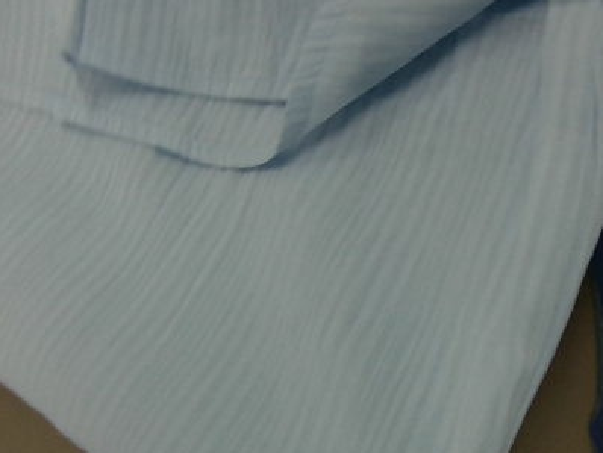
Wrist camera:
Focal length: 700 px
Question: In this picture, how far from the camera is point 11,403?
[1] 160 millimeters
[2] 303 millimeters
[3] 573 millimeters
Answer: 2

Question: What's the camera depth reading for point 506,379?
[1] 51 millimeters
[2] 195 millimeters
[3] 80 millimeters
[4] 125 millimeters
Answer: 2

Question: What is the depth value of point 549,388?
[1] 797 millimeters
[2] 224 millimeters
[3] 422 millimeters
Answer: 2

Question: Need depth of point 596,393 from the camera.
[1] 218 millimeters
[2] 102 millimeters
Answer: 1

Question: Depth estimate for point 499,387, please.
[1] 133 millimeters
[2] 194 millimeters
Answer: 2

